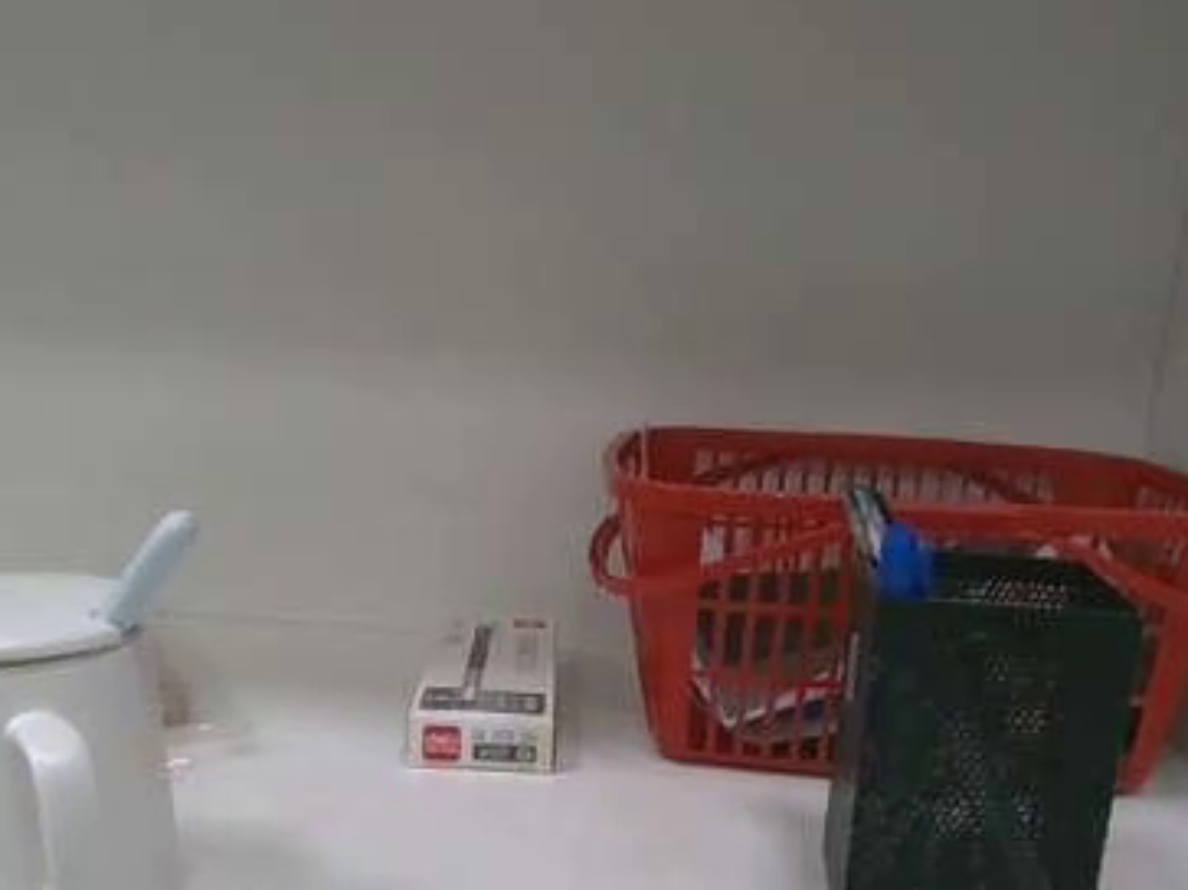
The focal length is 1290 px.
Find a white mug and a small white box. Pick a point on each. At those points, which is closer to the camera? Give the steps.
White mug: pixel (4, 816), depth ≈ 32.9 cm
Small white box: pixel (486, 695), depth ≈ 52.5 cm
Compare the depths: 32.9 < 52.5
Answer: white mug
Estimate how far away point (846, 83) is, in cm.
58.6
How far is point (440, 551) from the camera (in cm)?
66.7
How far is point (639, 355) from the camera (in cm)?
63.0
